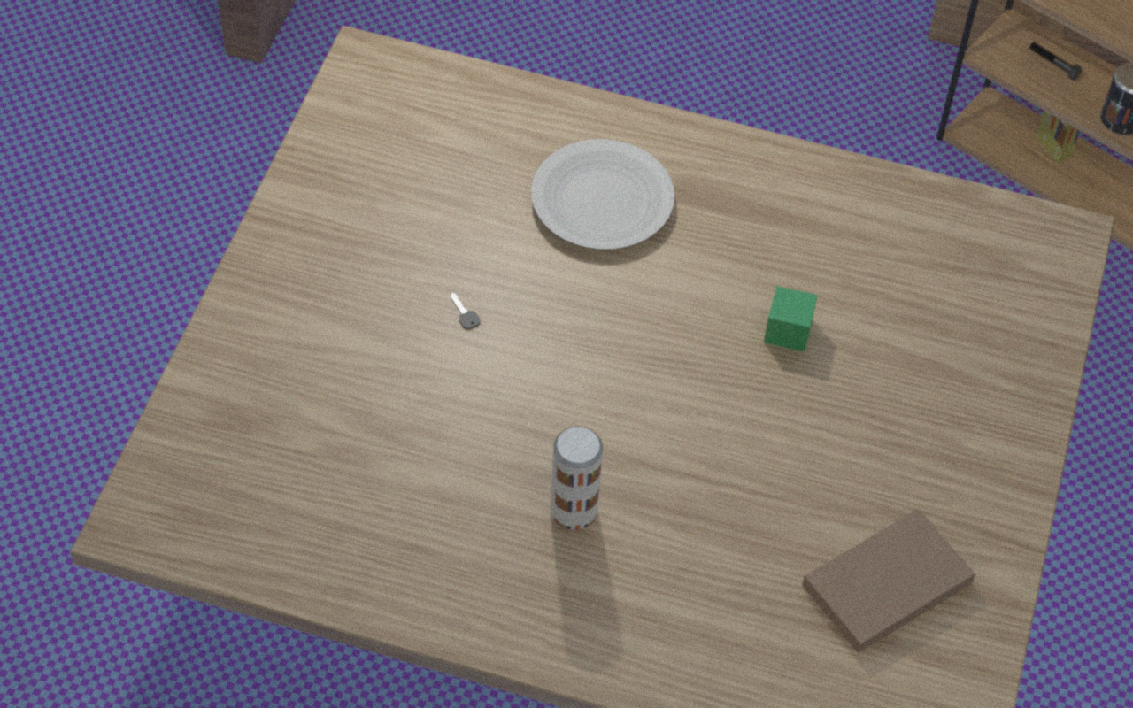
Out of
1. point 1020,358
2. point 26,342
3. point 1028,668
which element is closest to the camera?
point 1020,358

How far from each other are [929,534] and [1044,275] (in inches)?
16.68

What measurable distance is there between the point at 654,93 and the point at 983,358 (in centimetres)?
160.9

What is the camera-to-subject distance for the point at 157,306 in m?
3.712

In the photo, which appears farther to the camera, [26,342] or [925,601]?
[26,342]

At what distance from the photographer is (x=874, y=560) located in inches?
92.53

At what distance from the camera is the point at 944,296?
2.594 m

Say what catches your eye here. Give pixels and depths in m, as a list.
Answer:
- can [576,477]: 2.295 m
- block [790,319]: 2.505 m

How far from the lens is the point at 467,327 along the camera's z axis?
254.2cm

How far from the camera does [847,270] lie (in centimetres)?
261.3

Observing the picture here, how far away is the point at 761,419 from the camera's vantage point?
8.143 feet

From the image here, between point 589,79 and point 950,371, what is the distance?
166.6 cm

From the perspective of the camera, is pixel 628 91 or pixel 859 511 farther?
pixel 628 91

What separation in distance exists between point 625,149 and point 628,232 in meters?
0.128

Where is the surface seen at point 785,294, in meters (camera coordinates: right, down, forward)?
(0.256, -0.070, 2.526)

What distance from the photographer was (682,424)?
2.474m

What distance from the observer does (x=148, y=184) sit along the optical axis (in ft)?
12.700

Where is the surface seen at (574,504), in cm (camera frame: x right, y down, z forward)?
(0.8, 16.3, 234.0)
